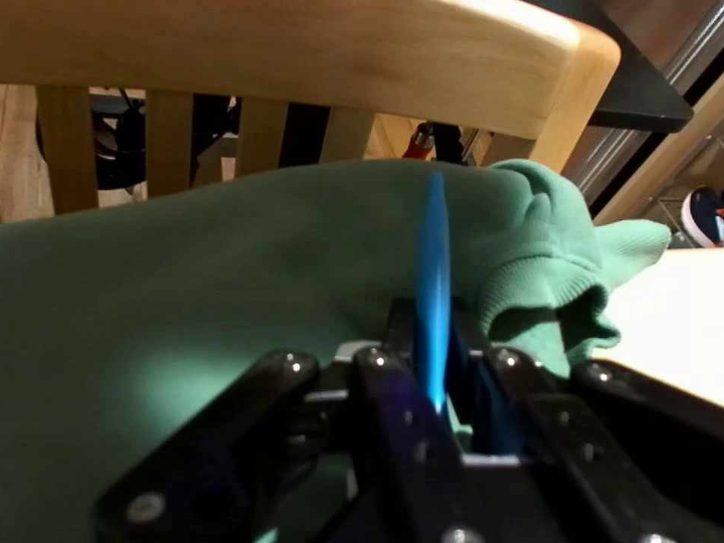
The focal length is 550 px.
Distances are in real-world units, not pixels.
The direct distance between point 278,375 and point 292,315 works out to 0.053 m.
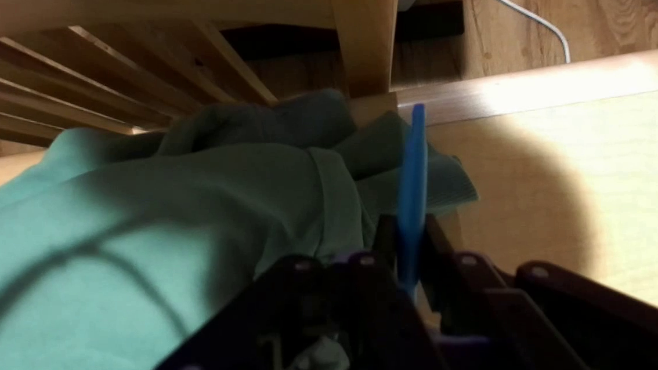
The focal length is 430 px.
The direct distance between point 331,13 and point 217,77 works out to 0.159 m.
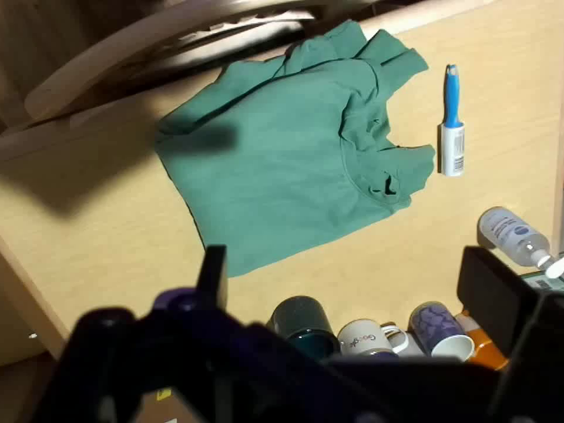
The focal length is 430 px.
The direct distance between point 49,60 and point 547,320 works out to 1.444 m.
